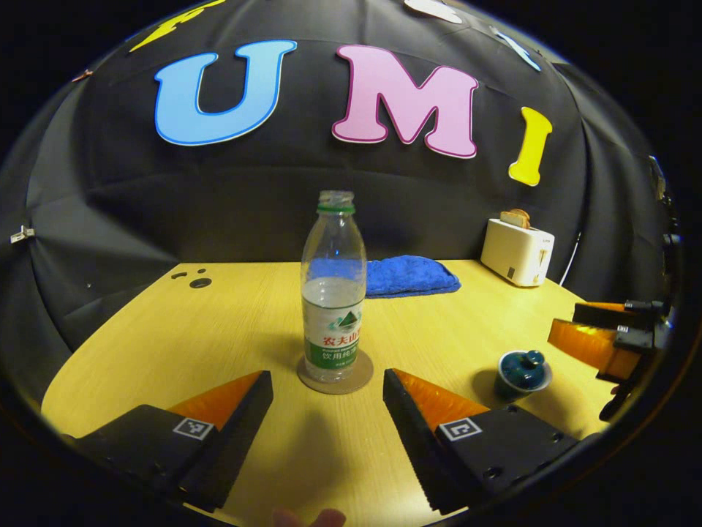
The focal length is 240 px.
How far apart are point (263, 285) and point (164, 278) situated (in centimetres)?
28.3

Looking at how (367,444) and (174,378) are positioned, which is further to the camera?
(174,378)

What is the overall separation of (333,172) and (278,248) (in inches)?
9.39

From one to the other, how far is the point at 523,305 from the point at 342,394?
457mm

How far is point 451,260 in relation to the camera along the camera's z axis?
67.4cm

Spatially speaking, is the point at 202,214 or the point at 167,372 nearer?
the point at 167,372

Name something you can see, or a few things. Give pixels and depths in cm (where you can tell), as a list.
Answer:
- round coaster (338, 388): 23.0 cm
- cup (522, 372)
- worktop (205, 329): 31.1 cm
- bottle (333, 288): 18.8 cm

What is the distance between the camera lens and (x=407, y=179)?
1.624ft

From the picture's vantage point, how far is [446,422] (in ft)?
0.25

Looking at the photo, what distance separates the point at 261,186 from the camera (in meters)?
0.44

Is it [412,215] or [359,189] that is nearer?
[359,189]

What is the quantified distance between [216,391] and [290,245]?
467 mm

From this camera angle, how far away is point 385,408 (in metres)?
0.21

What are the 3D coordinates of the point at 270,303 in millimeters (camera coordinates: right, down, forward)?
(-146, 82, 408)

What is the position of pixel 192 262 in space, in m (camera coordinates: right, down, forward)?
(-0.415, -0.006, 0.526)

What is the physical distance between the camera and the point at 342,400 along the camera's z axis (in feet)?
0.71

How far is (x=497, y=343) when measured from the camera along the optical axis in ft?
1.02

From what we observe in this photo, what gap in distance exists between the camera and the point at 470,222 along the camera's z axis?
603 millimetres
